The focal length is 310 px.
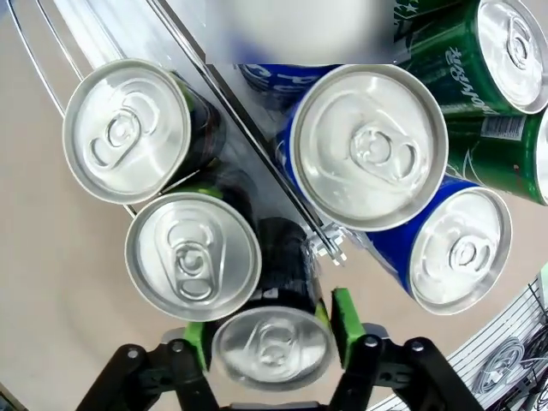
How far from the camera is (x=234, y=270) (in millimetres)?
110

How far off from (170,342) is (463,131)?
0.17 metres

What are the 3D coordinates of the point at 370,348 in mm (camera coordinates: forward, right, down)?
(96, 33, 48)

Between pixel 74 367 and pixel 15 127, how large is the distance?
10.46 inches

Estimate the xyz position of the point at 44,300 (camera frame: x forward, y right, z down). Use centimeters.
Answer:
(24.5, -23.9, 9.6)

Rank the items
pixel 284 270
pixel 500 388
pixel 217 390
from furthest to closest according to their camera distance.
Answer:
pixel 500 388 > pixel 217 390 > pixel 284 270

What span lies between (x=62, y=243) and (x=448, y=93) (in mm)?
306

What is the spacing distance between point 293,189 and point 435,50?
14.2 cm

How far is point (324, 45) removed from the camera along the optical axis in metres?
0.08

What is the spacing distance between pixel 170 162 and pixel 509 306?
2.140ft

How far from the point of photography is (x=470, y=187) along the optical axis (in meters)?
0.09

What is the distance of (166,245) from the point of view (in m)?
0.11

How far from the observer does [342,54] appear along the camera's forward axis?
0.277 ft

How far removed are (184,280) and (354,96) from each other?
0.09m

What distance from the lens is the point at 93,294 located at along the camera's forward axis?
24.6 cm

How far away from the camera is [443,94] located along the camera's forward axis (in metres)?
0.12

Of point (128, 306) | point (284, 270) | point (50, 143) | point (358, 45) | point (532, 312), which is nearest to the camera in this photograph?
point (358, 45)

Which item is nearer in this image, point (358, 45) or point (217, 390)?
point (358, 45)

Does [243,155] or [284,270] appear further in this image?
[243,155]

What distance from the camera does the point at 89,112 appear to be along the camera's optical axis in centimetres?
9.3

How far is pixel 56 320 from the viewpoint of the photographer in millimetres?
251

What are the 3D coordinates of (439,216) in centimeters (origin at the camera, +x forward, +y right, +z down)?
(9.3, 5.5, 0.3)

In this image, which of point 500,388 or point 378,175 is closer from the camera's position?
point 378,175
